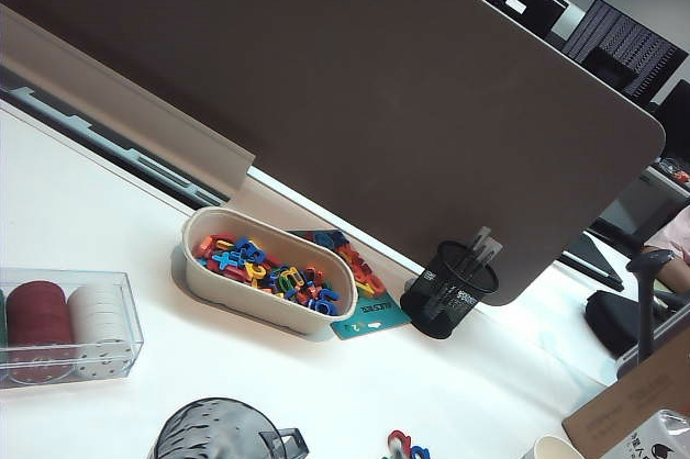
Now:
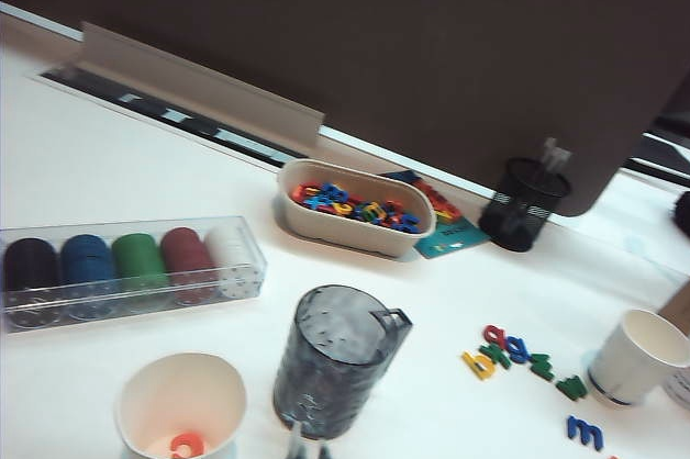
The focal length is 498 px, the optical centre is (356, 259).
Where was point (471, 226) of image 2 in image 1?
[393, 304]
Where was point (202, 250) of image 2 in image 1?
[62, 316]
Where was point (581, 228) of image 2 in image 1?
[501, 318]
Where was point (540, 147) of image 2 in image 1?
[473, 234]
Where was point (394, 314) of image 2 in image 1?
[288, 437]
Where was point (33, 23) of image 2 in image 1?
out of view
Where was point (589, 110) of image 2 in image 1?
[526, 207]
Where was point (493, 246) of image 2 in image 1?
[413, 330]
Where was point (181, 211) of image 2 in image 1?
[54, 250]
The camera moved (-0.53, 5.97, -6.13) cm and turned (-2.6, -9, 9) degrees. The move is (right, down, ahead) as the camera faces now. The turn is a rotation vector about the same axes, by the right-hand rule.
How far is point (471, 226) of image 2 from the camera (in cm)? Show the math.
In image 1: (393, 304)
Lens distortion: small
Without the rotation = (393, 304) rotated by (2.6, 9, -9) degrees = (478, 269)
Disparity in y = 269 − 226 = 43 px
Pixels from centre = 269 − 259 = 10 px
Depth = (focal length × move down − pixels from centre × move ahead) ÷ disparity = (498 × 5.97 − 10 × (-6.13)) ÷ 43 = (2973.06 − (-61.3)) ÷ 43 = 3034.36 ÷ 43 = 70.6 cm
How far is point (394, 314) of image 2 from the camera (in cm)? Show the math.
In image 1: (288, 437)
Lens distortion: small
Without the rotation = (288, 437) rotated by (2.6, 9, -9) degrees = (393, 413)
Disparity in y = 413 − 314 = 99 px
Pixels from centre = 413 − 259 = 154 px
Depth = (focal length × move down − pixels from centre × move ahead) ÷ disparity = (498 × 5.97 − 154 × (-6.13)) ÷ 99 = (2973.06 − (-944.02)) ÷ 99 = 3917.08 ÷ 99 = 39.6 cm
